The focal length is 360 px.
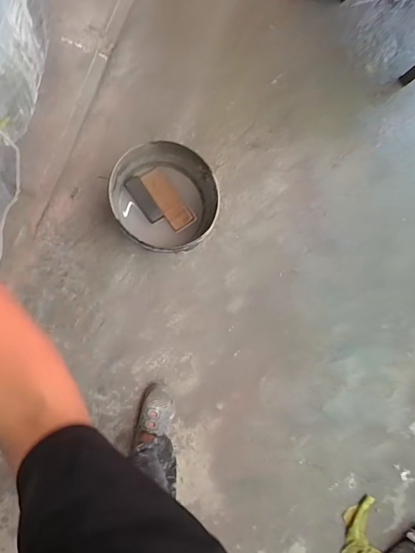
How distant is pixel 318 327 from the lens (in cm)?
135.8

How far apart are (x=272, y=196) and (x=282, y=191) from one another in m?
0.040

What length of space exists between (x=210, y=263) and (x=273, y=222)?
0.931 feet

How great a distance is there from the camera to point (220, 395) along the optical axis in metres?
1.389

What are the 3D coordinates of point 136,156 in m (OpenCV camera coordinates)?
(-0.201, -0.342, 1.025)

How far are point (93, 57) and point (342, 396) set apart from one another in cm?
154.2

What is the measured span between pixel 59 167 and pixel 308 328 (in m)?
1.095

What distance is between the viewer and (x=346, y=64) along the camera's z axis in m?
1.234

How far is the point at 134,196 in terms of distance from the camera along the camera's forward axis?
117.1 cm

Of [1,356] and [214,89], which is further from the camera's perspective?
[214,89]

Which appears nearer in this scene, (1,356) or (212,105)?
(1,356)

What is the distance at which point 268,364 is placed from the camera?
1.418 metres

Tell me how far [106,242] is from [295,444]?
103.4 cm

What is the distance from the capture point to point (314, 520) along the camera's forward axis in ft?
4.269

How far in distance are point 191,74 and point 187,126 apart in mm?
174

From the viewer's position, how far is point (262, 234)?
1.355 meters

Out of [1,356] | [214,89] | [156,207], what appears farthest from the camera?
[214,89]

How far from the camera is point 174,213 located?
4.018ft

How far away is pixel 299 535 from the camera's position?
1.294 m

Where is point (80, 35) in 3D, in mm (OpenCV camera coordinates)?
(-447, -847, 1267)

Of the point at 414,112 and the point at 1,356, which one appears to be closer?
the point at 1,356

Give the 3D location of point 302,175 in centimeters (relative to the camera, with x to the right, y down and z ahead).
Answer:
(34.5, -36.7, 131.4)

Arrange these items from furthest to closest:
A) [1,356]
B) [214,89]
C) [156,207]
[214,89], [156,207], [1,356]
